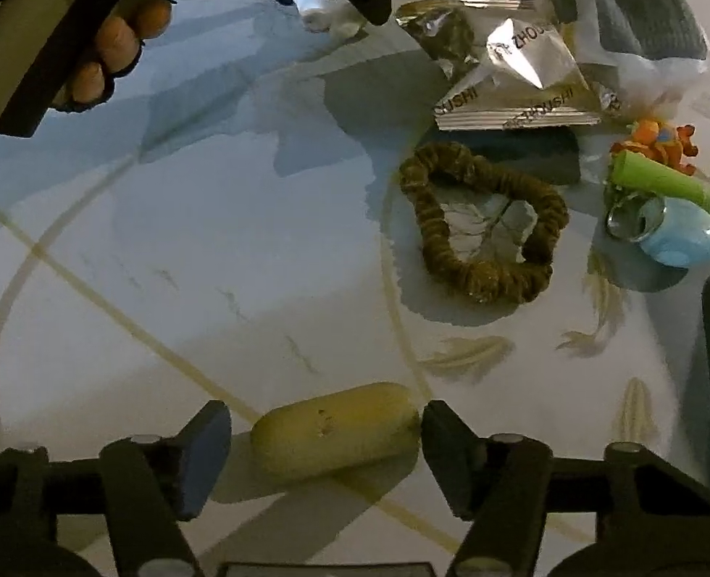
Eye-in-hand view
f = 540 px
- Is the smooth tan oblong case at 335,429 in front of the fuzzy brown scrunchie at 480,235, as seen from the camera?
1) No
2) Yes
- 2)
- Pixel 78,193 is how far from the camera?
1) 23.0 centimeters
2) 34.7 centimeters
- 1)
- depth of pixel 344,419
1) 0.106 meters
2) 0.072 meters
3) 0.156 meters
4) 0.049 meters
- 3)
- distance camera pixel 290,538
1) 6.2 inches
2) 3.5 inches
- 1)
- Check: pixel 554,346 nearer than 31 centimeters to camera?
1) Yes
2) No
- 1)
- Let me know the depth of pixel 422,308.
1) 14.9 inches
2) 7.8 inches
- 2)
